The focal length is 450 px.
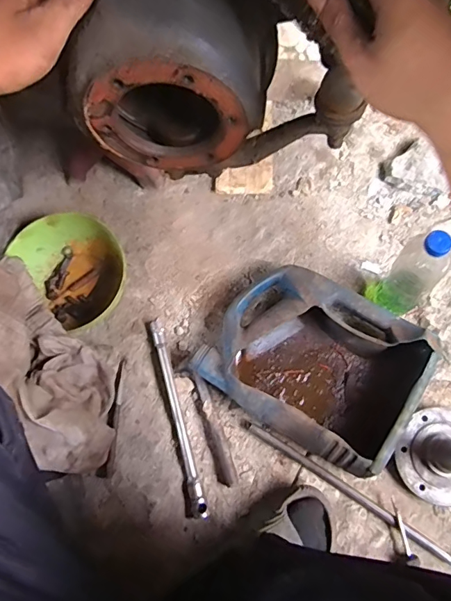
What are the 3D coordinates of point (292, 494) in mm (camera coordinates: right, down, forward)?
(94, 270, 614)

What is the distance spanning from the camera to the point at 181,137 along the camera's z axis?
48.2cm

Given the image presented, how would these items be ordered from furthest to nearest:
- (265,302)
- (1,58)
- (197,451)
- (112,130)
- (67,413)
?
(265,302)
(197,451)
(67,413)
(112,130)
(1,58)

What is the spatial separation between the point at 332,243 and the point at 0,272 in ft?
1.716

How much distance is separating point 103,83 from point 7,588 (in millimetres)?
393

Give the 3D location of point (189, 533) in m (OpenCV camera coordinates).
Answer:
(-0.051, 0.336, 0.645)

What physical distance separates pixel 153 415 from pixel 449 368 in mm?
477

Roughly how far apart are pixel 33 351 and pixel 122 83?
0.433m

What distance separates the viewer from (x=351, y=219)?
79.8 centimetres

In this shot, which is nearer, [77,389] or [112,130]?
[112,130]

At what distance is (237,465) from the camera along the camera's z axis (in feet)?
2.227

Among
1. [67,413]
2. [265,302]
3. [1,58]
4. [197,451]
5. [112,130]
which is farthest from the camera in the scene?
[265,302]

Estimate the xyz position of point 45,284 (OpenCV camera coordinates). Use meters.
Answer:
(-0.301, -0.026, 0.789)

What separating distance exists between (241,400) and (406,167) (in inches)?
19.26

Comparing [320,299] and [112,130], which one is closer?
[112,130]

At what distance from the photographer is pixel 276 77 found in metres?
0.917

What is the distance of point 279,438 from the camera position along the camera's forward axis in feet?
2.258

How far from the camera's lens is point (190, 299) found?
783 millimetres

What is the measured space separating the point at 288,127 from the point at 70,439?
0.470 m

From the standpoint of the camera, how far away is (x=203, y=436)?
698 mm

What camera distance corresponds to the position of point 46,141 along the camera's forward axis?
0.870m

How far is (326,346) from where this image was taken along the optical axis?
0.727 m
